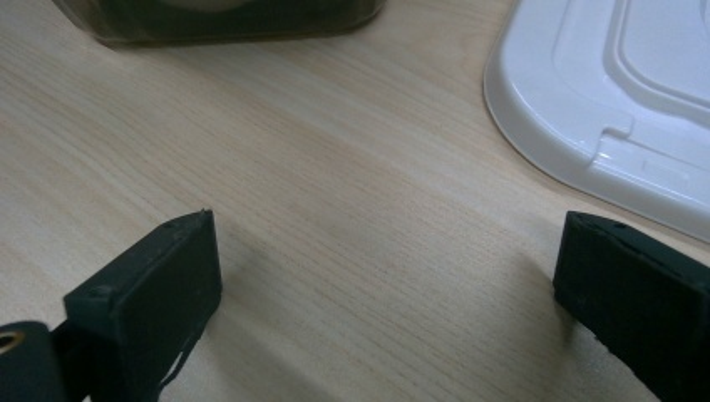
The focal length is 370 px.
In this image, the depth of the spot at pixel (422, 47) is roughly 5.5 in.
Relative to the camera, the spot at pixel (312, 355) sits at a depth of 3.5 in.
Looking through the camera, the spot at pixel (653, 64) is about 4.8 in away.
Between the spot at pixel (580, 345) and the spot at pixel (653, 64), the distance is 3.8 in.
